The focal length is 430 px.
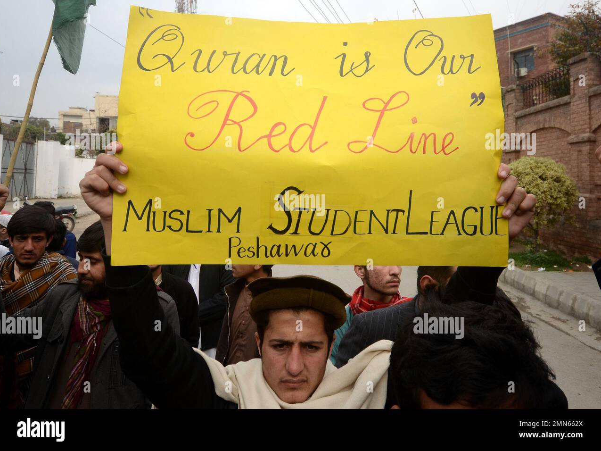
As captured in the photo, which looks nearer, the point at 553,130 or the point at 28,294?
the point at 28,294

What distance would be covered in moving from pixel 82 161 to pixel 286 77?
23.7 m

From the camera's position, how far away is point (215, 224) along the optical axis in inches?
50.6

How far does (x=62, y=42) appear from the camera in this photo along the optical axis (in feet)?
5.64

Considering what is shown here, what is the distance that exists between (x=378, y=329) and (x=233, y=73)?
1296 millimetres

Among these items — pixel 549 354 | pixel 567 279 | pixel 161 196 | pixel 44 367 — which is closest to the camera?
pixel 161 196

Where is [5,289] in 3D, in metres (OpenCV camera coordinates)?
(-1.58, 0.35, 2.31)

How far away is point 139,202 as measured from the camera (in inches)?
49.9

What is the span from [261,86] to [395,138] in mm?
441

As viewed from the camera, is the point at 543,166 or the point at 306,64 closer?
the point at 306,64

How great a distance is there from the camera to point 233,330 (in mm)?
2501

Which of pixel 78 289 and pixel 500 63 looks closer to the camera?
pixel 78 289

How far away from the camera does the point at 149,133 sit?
4.21ft

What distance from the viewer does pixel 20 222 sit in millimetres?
2587

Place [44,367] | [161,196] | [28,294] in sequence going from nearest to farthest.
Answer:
[161,196], [44,367], [28,294]

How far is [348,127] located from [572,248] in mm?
10931

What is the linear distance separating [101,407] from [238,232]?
1.09 metres

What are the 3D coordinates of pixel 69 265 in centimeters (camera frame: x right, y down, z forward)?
(-139, 24, 259)

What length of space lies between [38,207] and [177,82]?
6.60 ft

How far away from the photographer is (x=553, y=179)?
388 inches

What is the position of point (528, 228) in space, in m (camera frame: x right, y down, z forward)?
(5.77, 0.08, 10.94)

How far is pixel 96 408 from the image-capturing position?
68.7 inches

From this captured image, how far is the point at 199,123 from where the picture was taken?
131 cm
